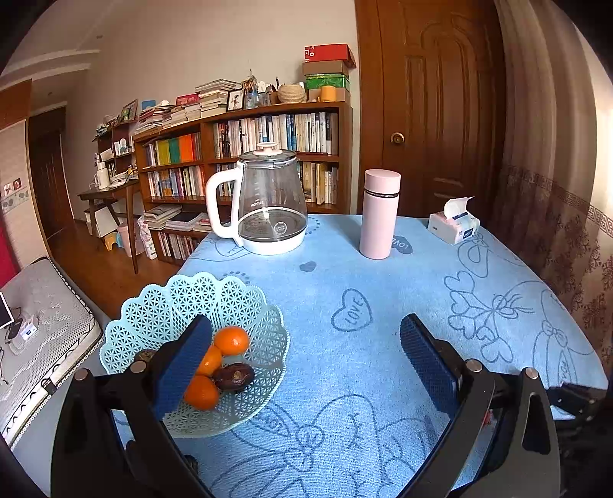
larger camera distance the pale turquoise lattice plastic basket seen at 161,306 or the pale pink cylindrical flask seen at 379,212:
The pale pink cylindrical flask.
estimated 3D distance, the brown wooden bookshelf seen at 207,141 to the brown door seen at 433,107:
127.9 centimeters.
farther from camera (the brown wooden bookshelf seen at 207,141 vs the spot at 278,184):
The brown wooden bookshelf seen at 207,141.
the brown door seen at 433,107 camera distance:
92.0 centimeters.
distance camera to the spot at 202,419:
16.5 centimeters.
